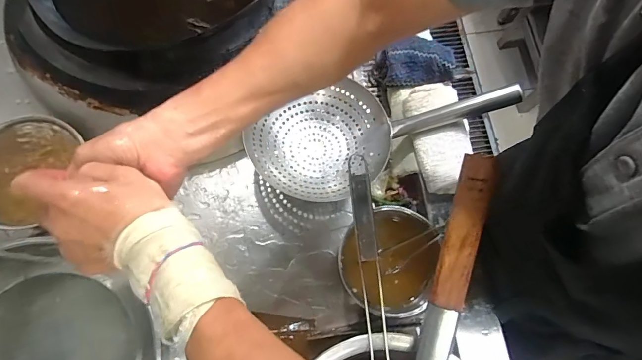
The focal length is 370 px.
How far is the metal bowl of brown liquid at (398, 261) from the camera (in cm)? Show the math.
Edges: (390, 205), (390, 318)
True span ≈ 18.1 cm
Span in pixels = 318 - 205 = 113 px
Distance from the camera = focal length × true span / span in pixels = 370 × 18.1 / 113 = 59.3 cm
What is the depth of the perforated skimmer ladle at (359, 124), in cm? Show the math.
Edges: (302, 200), (518, 83)
True span ≈ 40.3 cm
Span in pixels = √((518 - 302)² + (200 - 83)²) = 246 px
Distance from the camera = focal length × true span / span in pixels = 370 × 40.3 / 246 = 60.6 cm
